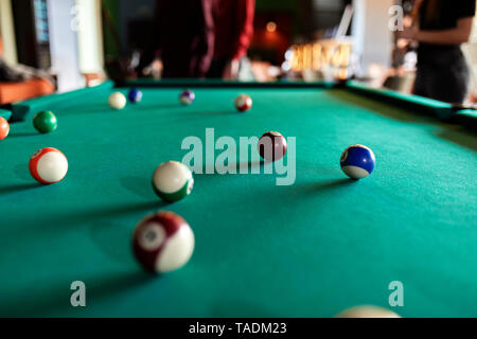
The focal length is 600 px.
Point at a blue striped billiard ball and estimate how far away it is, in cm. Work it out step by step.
Position in the image: (357, 161)
Edge pixels: (342, 171), (372, 152)
Size in the image = sqrt((372 - 342)^2 + (171 - 152)^2) = 36 px
Actual size ≈ 4.7 cm
Depth = focal length * actual size / size in the image = 600 * 4.7 / 36 = 78.3 cm
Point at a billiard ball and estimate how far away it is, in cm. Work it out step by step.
Position in the image: (163, 242)
Edge pixels: (135, 255), (191, 229)
Size in the image = sqrt((191 - 135)^2 + (255 - 229)^2) = 62 px
Actual size ≈ 6.8 cm
Depth = focal length * actual size / size in the image = 600 * 6.8 / 62 = 65.8 cm
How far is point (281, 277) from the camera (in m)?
0.648
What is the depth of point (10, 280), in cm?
64.6
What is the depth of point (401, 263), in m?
0.662
